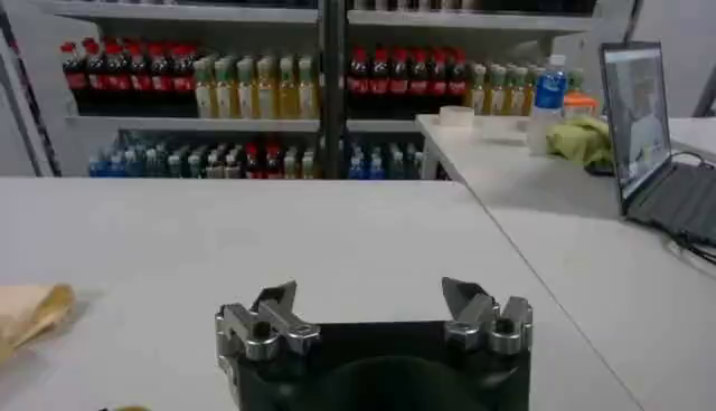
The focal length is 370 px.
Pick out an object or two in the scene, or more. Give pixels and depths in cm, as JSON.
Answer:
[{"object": "shirt", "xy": [28, 313], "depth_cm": 31.0}]

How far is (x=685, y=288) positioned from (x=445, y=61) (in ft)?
3.665

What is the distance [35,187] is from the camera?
583 mm

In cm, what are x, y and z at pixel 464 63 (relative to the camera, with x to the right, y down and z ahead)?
(36.7, -53.8, 132.4)

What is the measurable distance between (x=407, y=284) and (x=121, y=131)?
164.1 cm

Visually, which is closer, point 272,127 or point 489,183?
point 489,183

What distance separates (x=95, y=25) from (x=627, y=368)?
194.3 centimetres

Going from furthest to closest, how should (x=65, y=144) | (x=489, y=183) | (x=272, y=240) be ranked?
(x=65, y=144) → (x=489, y=183) → (x=272, y=240)

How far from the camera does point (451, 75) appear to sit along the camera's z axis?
1.321m

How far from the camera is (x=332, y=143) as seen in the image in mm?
1292

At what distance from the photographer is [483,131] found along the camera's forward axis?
1012 millimetres

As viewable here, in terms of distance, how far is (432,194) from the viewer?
0.603 meters

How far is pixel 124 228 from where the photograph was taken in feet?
1.559

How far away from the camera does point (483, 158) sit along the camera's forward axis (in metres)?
0.803

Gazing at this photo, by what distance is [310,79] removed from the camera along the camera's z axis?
1300mm

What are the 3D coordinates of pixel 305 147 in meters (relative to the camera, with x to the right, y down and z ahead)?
(-0.234, -0.269, 1.534)

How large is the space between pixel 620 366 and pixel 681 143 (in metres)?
0.920

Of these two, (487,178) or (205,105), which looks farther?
(205,105)
